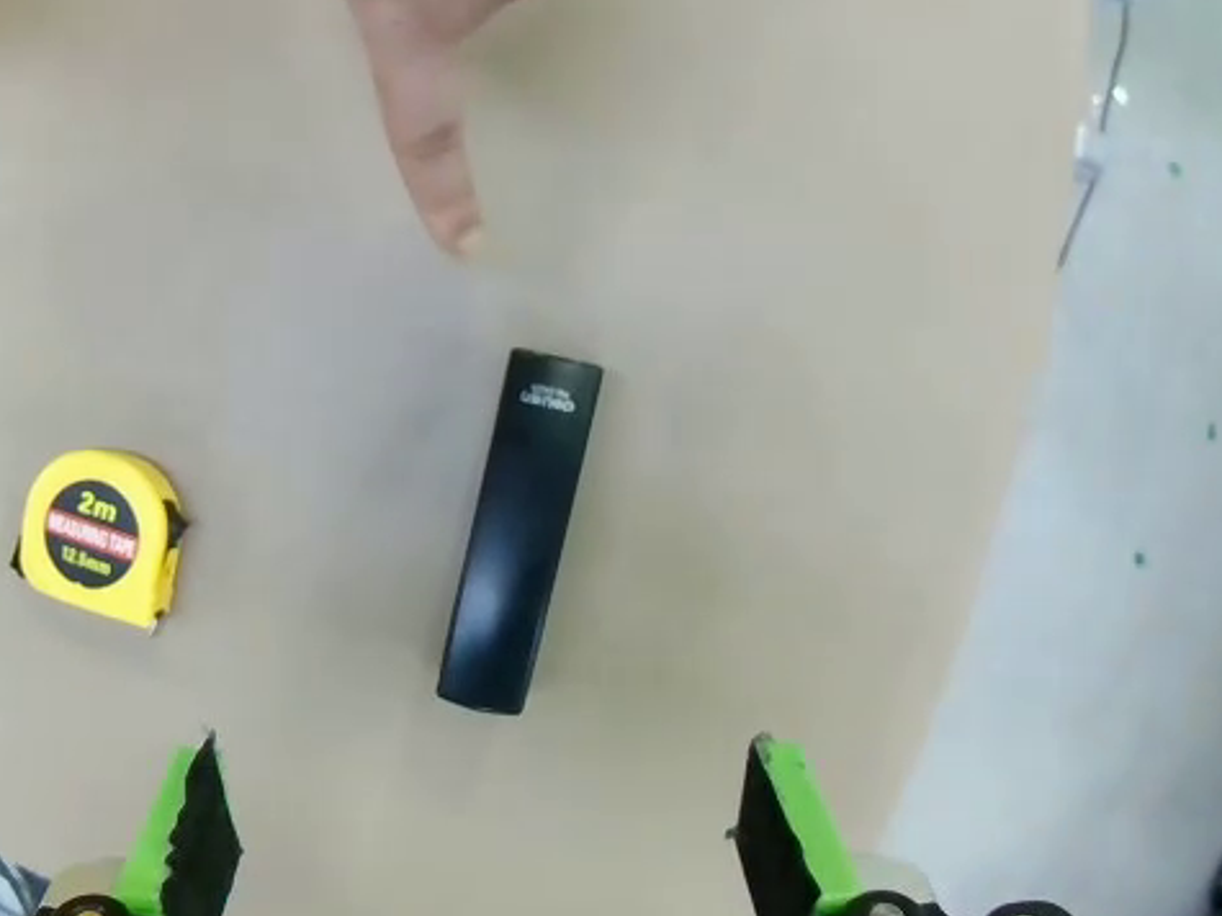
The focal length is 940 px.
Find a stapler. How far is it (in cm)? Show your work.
Location: (523, 528)
Opposite edges: (479, 711), (558, 355)
Apparent size = √((558 − 479)² + (711 − 355)²) = 365 px
Physical size ≈ 11.2 cm
Distance = focal length × physical size / apparent size = 940 × 11.2 / 365 = 28.8 cm
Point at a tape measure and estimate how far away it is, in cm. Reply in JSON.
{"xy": [96, 536], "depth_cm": 31.4}
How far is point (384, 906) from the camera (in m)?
0.342
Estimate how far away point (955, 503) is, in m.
0.312
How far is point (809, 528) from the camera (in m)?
0.317
